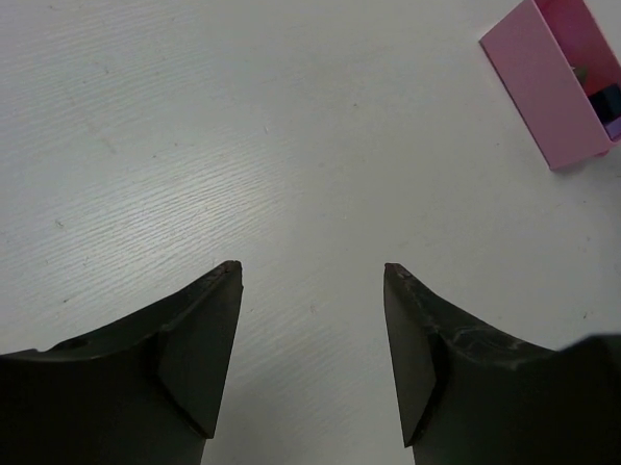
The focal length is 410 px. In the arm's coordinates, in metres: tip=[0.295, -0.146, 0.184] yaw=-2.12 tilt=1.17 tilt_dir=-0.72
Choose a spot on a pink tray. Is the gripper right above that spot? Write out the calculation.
Pink tray: pixel (549, 34)
Going straight down, the gripper lands at: (234, 301)
Gap right in the picture ~ 0.266 m
Gap up in the picture ~ 0.247 m
Picture right, in the arm's axes = (cos(yaw), sin(yaw)) = (cos(-2.12), sin(-2.12)) = (-0.522, -0.853)
Picture up, in the arm's axes = (-sin(yaw), cos(yaw)) = (0.853, -0.522)
Move = gap right * picture right + gap up * picture up = 0.266 * (-0.522, -0.853) + 0.247 * (0.853, -0.522) = (0.072, -0.356) m
New position = tip + move = (0.295, -0.146) + (0.072, -0.356) = (0.367, -0.502) m
Length of the move = sqrt(0.072**2 + (-0.356)**2) = 0.363 m
Lined up (within 0.02 m)? 0.363 >= 0.02, so no
